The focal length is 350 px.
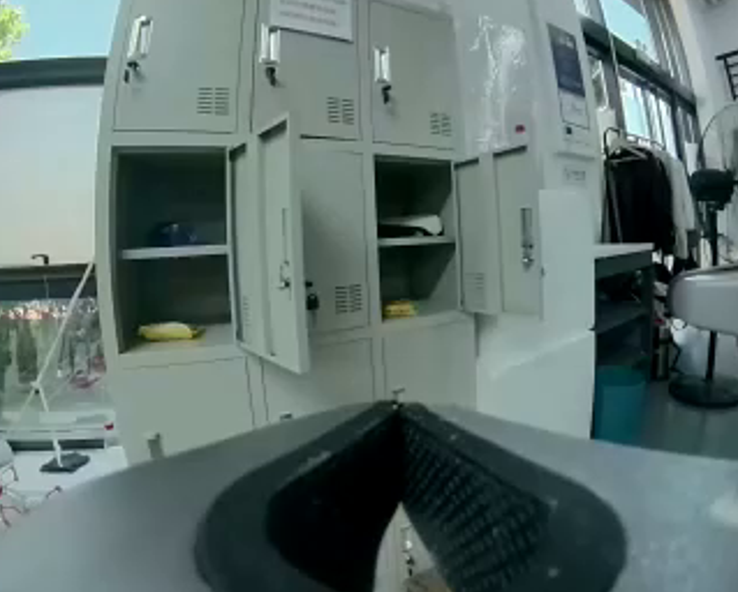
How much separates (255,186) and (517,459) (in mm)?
611

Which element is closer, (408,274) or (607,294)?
(408,274)

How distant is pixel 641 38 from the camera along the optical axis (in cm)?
261.5

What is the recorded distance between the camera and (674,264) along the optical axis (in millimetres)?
2153

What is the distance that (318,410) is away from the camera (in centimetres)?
81.6

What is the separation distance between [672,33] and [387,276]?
585.3cm

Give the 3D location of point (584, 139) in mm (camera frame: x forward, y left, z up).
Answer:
(1717, -1290, 898)

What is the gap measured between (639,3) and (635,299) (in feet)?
13.777

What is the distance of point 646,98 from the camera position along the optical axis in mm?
2641

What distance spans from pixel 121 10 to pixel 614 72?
349.6 cm

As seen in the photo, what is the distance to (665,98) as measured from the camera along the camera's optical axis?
2854mm

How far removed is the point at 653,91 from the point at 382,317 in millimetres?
4270

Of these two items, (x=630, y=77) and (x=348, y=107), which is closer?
(x=348, y=107)

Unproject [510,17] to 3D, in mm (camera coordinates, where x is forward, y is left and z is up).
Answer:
(1423, -763, 1495)

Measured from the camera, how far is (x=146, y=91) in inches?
22.80

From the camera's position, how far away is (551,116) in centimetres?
158.7

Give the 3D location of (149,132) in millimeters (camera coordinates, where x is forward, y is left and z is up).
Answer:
(598, 454, 313)

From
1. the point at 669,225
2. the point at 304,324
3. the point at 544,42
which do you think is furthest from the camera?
the point at 669,225

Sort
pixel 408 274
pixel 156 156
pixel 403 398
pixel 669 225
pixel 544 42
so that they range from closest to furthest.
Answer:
1. pixel 156 156
2. pixel 403 398
3. pixel 408 274
4. pixel 544 42
5. pixel 669 225

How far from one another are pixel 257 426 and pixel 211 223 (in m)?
0.621

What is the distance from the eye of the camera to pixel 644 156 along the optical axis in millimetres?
1715

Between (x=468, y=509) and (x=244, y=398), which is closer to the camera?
(x=468, y=509)

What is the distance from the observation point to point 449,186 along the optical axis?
98.5 centimetres
